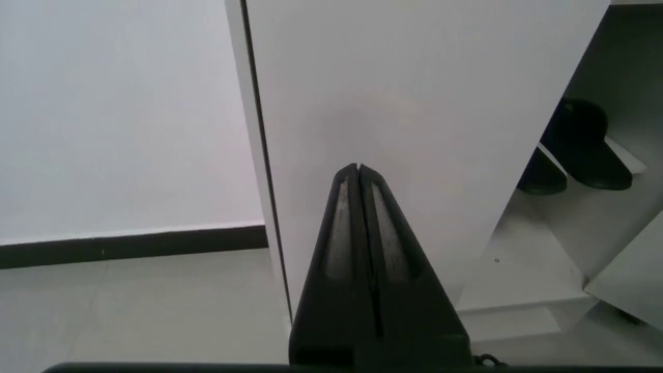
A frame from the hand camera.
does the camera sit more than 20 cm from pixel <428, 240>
Yes
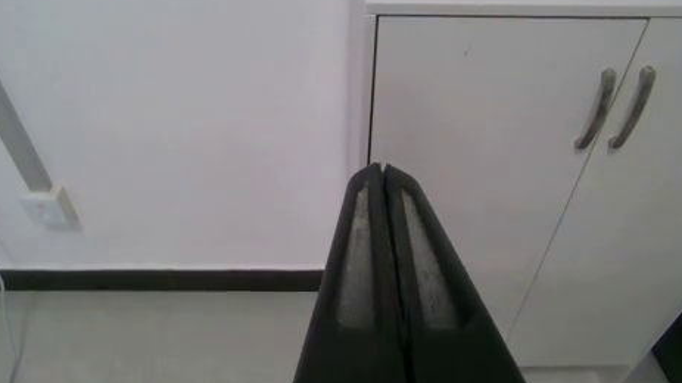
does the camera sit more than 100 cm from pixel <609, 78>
No
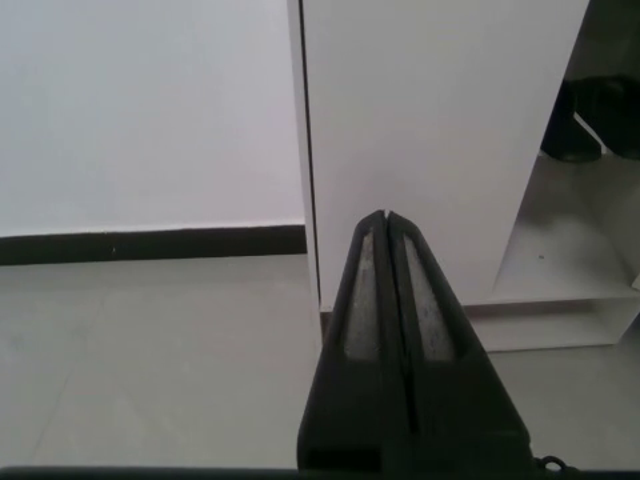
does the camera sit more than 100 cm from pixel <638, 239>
No
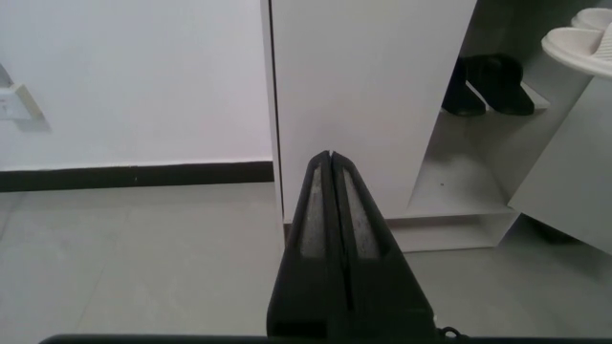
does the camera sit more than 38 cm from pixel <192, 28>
Yes
